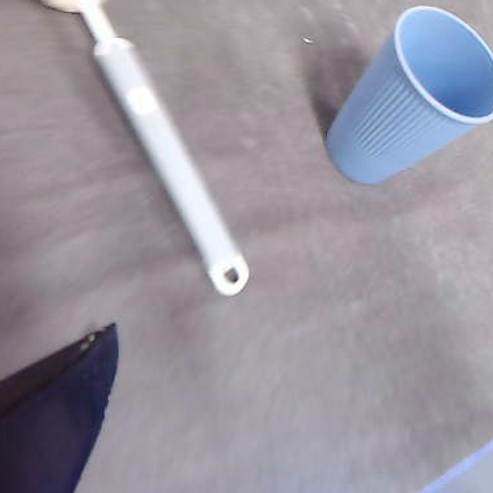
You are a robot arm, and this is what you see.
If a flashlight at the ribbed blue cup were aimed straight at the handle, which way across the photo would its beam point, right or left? left
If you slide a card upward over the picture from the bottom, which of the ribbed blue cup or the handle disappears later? the ribbed blue cup
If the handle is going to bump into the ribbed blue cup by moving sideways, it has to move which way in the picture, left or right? right
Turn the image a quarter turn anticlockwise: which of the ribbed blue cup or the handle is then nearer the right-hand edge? the handle
